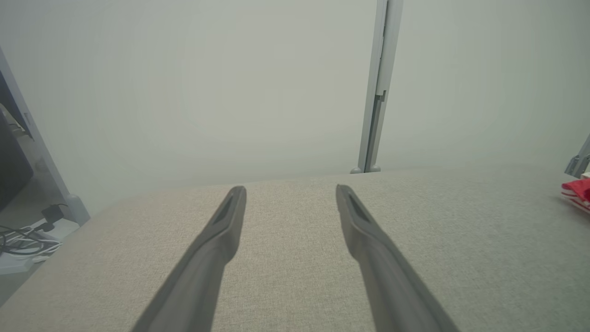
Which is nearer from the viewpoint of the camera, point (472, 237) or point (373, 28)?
point (472, 237)

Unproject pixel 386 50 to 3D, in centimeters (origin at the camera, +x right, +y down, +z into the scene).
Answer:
(28.0, -38.3, 67.7)

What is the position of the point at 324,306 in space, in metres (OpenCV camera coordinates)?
(0.032, 0.138, 0.236)

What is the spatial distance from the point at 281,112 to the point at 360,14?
1.152 ft

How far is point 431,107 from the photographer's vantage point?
0.76 meters

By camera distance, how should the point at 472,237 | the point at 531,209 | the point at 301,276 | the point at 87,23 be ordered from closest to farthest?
the point at 301,276, the point at 472,237, the point at 531,209, the point at 87,23

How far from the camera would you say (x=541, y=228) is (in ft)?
1.11

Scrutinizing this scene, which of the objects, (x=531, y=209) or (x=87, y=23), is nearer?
(x=531, y=209)

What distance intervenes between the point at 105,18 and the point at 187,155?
395 millimetres

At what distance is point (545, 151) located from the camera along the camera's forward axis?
0.88 metres

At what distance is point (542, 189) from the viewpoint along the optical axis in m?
0.45

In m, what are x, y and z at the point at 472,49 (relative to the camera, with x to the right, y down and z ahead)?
(0.568, -0.406, 0.690)

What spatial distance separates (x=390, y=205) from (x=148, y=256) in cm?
37.9

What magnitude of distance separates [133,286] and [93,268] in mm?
84

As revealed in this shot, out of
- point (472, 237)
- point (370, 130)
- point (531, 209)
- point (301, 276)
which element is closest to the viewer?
point (301, 276)

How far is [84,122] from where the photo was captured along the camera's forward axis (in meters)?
0.62

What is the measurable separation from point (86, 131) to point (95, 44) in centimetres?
24.2

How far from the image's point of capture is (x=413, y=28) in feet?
2.14

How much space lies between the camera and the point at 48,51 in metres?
0.53

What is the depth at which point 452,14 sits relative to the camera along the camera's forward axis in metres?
0.64

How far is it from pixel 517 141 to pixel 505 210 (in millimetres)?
729

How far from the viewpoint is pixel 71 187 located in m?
0.69

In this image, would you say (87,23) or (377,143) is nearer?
(87,23)
